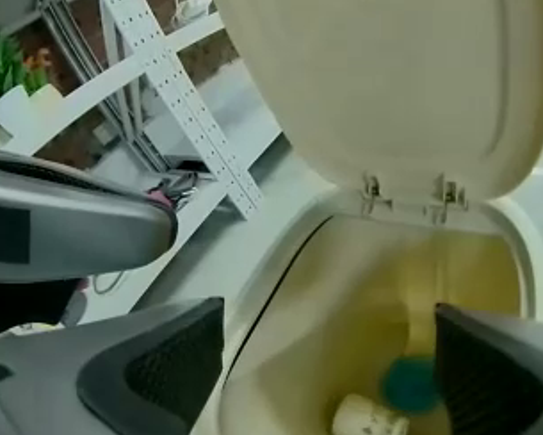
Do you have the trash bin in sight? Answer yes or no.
Yes
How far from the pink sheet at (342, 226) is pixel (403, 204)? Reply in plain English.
I can't spot any pink sheet.
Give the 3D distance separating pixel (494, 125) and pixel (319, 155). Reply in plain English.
I get 0.134 m.
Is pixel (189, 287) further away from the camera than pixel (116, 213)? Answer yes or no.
Yes
